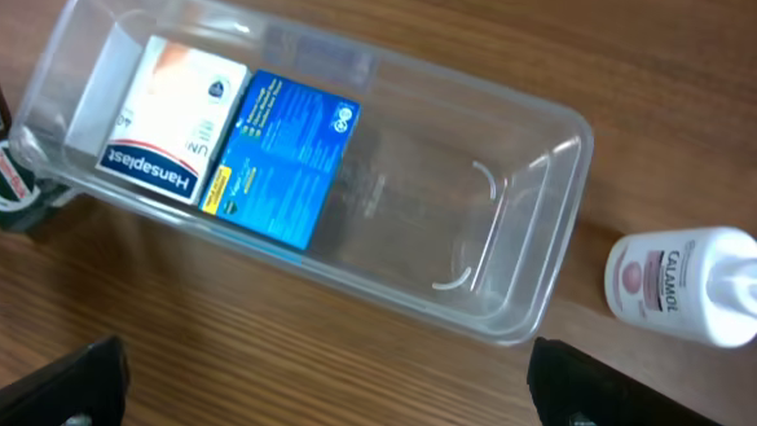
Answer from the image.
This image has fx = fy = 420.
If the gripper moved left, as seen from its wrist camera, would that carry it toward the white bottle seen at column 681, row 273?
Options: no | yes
no
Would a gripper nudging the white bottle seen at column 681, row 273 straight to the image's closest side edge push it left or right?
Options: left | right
right
